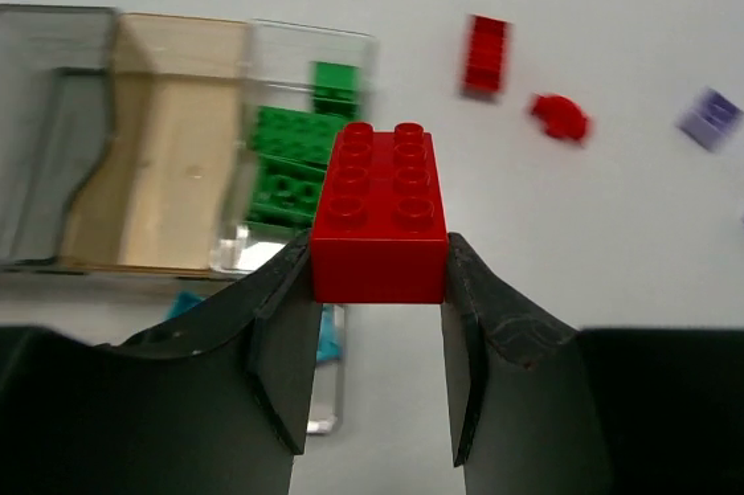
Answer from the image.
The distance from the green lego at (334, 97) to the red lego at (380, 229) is 10 inches.
